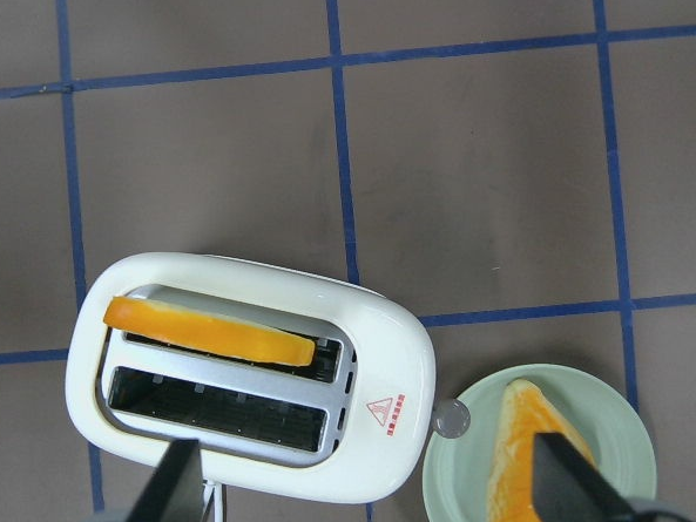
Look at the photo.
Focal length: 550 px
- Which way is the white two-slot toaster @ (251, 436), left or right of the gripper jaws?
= left
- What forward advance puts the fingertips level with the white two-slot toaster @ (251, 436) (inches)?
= 6.4
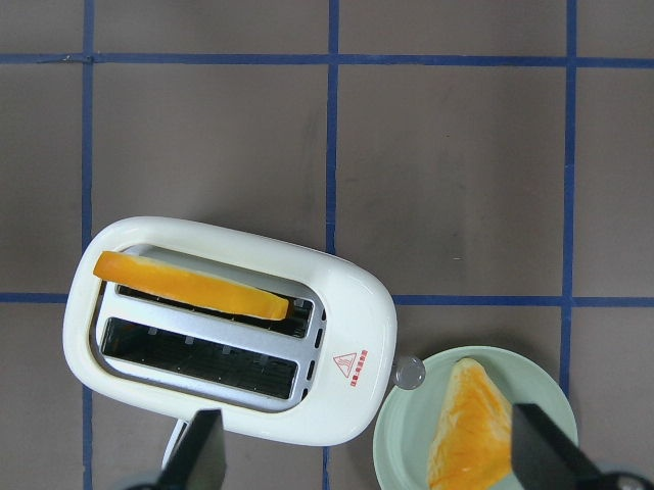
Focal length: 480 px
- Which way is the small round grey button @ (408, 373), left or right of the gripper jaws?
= right
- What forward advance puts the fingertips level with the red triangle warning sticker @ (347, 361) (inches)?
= 5.9
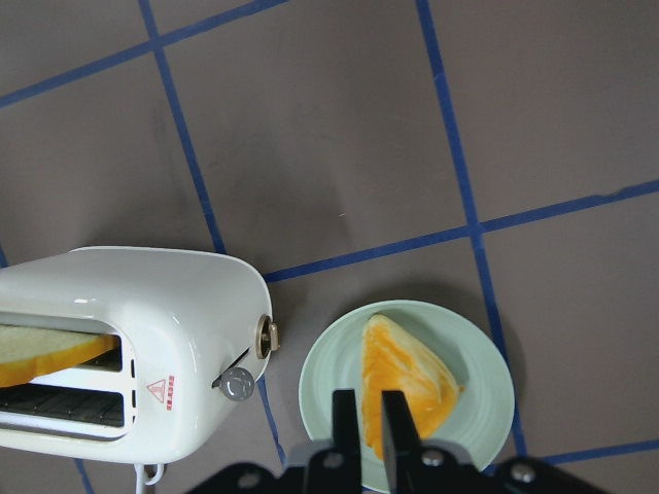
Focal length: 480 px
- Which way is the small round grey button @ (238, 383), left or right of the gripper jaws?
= left
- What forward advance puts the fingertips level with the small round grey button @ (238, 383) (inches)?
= 6.5
